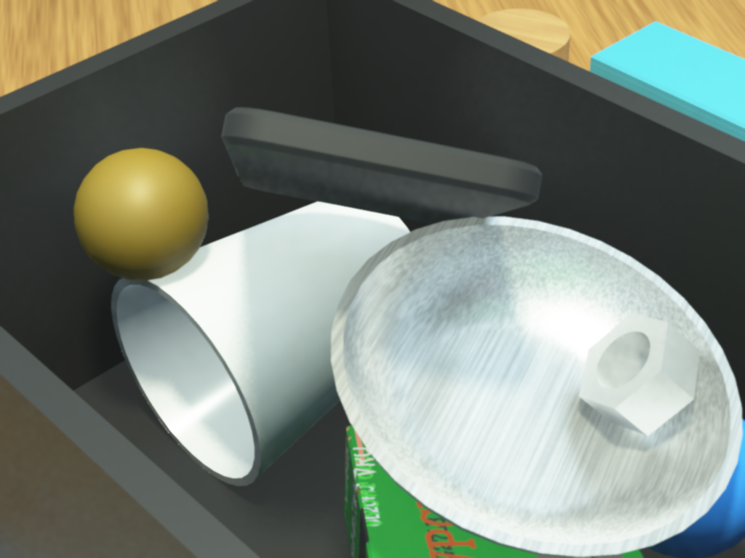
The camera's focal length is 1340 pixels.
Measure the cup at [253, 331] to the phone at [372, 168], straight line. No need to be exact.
Around 130 mm.
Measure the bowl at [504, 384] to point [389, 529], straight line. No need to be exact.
Around 49 mm.
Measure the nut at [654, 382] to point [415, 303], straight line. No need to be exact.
Around 66 mm.
